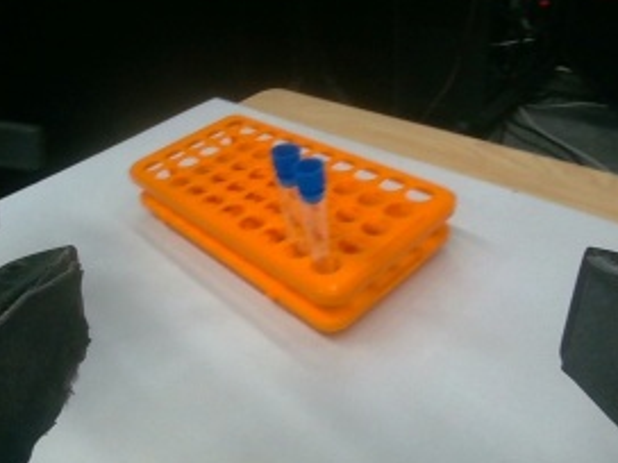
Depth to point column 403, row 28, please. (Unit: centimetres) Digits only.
148.3
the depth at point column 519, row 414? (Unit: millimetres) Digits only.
253
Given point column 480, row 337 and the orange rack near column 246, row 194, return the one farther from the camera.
orange rack near column 246, row 194
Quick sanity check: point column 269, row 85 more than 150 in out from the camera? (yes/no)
No
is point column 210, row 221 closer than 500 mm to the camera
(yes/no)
Yes
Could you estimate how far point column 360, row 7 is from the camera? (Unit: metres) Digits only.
1.488
